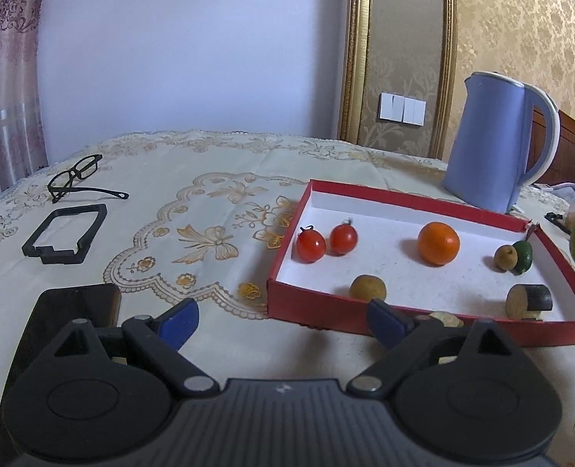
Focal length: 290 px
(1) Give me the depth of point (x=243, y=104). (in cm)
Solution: about 90.6 cm
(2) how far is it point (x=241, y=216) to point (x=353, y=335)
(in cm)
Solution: about 18.4 cm
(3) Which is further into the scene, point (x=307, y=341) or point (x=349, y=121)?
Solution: point (x=349, y=121)
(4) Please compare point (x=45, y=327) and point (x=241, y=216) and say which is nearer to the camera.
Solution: point (x=45, y=327)
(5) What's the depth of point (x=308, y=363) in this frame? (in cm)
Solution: about 16.0 cm
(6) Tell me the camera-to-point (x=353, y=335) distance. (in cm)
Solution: about 18.0 cm
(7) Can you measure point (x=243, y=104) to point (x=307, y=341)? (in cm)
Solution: about 90.7 cm
